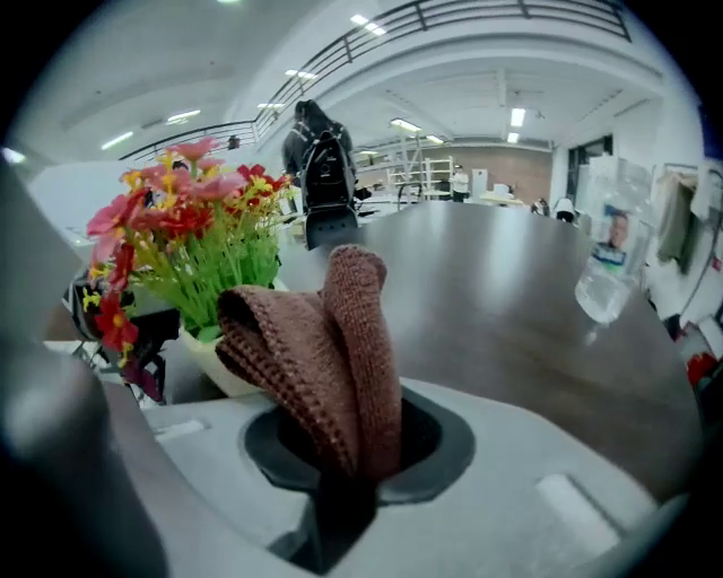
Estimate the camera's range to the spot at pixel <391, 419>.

I'd say 66 mm.

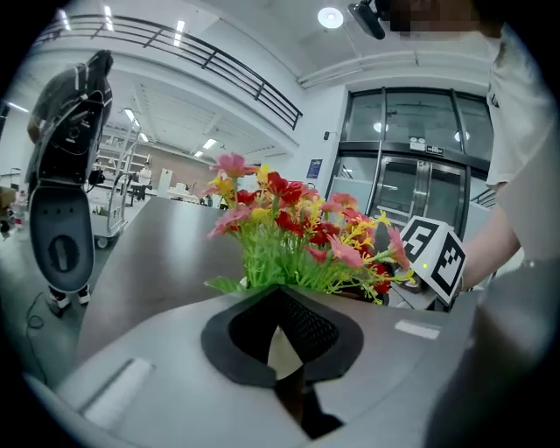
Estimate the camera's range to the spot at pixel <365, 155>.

I'd say 2219 mm.

